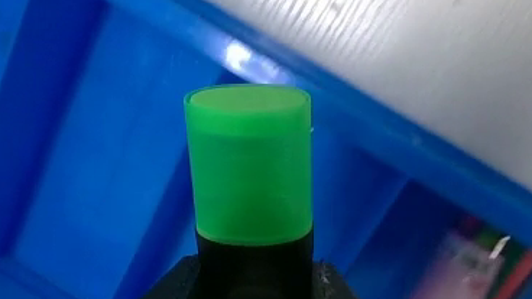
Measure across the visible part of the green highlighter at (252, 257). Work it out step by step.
Real span ≈ 2.6 cm
Edges: (201, 259), (311, 256)
Span in pixels = sqrt((311 - 201)^2 + (259 - 256)^2) = 110 px
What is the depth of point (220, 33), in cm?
19.1
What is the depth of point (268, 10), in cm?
26.6
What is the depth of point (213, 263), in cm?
13.1
